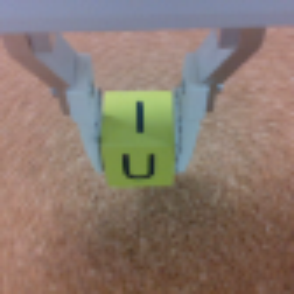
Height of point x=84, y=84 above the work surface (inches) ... 4.0
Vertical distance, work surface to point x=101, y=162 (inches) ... 1.9
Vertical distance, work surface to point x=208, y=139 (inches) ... 0.0
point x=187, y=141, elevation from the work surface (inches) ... 2.5
